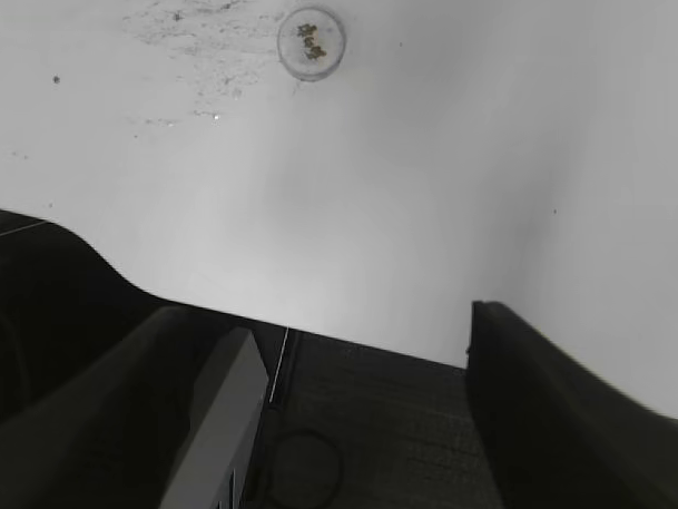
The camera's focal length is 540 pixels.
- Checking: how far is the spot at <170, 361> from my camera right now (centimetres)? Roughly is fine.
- Roughly 11 cm.
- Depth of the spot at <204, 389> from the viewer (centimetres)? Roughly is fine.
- 73 cm from the camera.
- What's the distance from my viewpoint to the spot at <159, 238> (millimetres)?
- Estimated at 259 mm.
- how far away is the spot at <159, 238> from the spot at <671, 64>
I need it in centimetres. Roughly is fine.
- My estimate is 25 cm.
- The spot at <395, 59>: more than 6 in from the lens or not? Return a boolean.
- true
